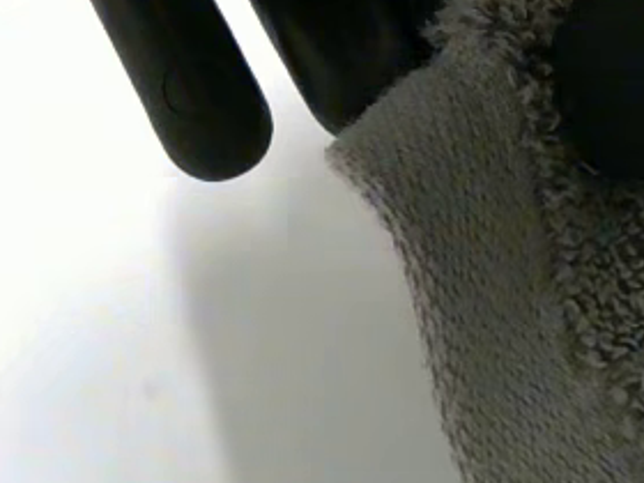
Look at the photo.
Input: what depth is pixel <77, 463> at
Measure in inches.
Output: 7.5 inches
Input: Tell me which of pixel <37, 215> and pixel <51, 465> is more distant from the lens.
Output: Pixel <37, 215>
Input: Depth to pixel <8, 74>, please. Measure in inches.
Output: 12.4 inches
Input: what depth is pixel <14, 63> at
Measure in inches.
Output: 12.6 inches
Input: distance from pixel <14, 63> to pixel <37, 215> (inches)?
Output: 3.8 inches
